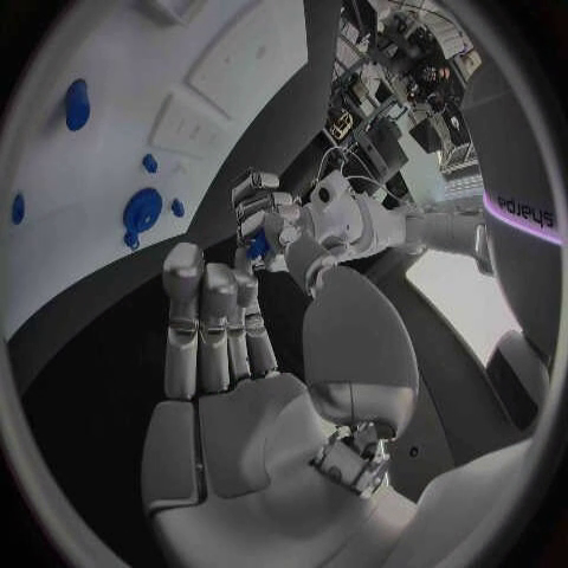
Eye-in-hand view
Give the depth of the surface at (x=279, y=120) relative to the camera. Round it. 29 centimeters
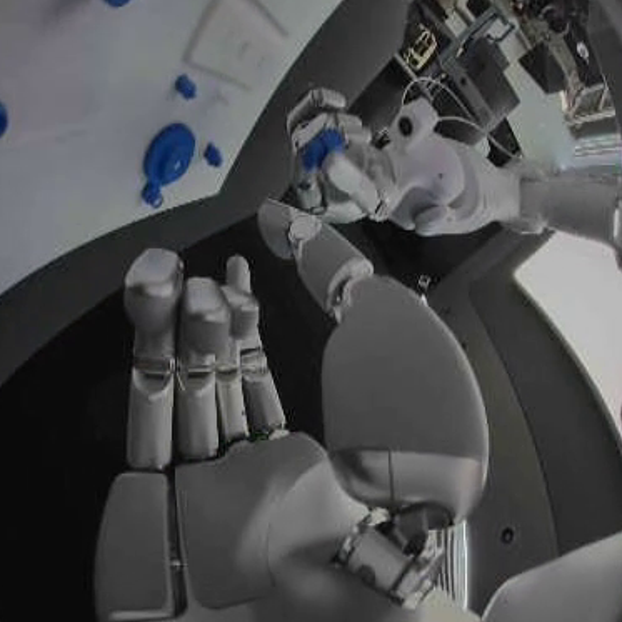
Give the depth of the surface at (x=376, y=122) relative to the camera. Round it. 133 centimeters
